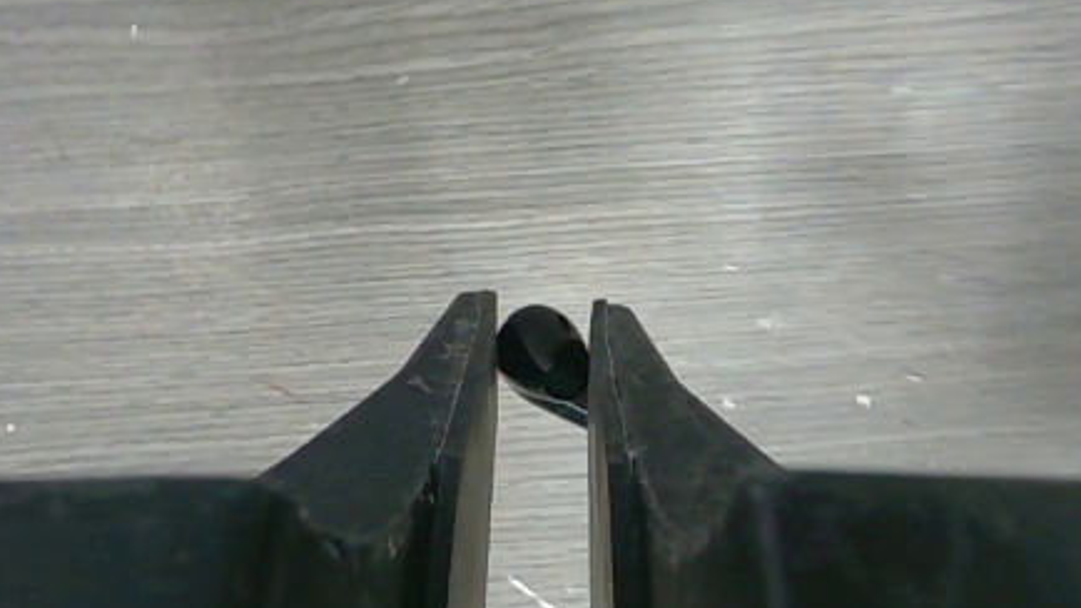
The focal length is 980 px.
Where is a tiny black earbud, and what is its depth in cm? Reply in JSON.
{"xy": [544, 360], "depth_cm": 14.7}
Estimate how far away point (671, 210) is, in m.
0.226
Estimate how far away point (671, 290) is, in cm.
23.2
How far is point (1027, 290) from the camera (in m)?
0.237
